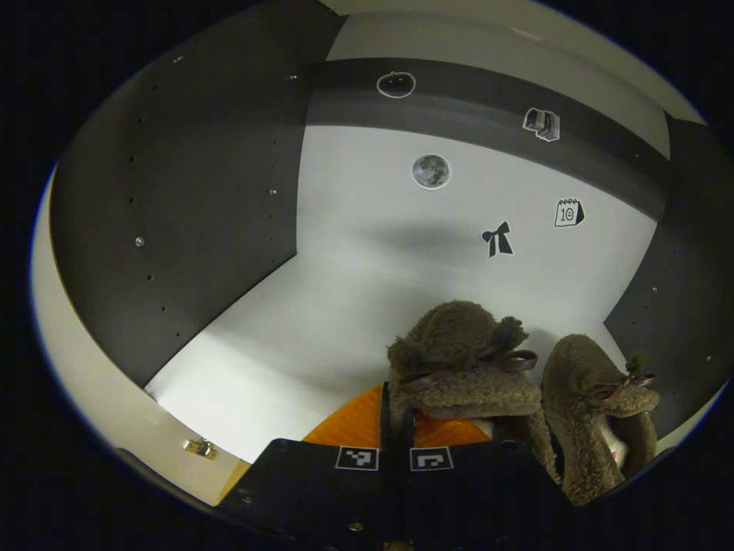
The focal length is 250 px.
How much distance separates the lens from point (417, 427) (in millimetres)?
87

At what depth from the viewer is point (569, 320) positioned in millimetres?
264

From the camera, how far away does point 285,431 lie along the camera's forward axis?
0.13 metres

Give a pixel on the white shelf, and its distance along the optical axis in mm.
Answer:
(276, 336), 220 mm

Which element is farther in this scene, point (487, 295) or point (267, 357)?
point (487, 295)

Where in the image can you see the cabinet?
[170, 192]

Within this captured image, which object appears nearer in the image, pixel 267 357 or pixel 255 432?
pixel 255 432

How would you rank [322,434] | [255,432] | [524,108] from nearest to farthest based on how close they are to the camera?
[322,434], [255,432], [524,108]

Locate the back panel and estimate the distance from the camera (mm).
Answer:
(375, 222), 291 mm

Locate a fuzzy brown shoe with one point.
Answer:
(463, 360)

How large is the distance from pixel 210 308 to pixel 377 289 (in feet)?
0.66

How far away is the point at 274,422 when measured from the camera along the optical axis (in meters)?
0.14

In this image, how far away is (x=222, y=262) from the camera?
209 mm

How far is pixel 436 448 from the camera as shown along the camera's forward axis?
0.201 ft

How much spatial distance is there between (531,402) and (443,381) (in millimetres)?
50

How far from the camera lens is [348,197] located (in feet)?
0.92

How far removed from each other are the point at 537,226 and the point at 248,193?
12.57 inches

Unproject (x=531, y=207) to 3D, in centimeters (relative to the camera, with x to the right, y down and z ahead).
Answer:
(18.4, -9.1, 22.1)

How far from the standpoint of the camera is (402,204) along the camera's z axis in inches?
10.58

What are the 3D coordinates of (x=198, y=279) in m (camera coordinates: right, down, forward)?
(-0.152, 0.003, 0.180)

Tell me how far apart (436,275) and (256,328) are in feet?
0.75
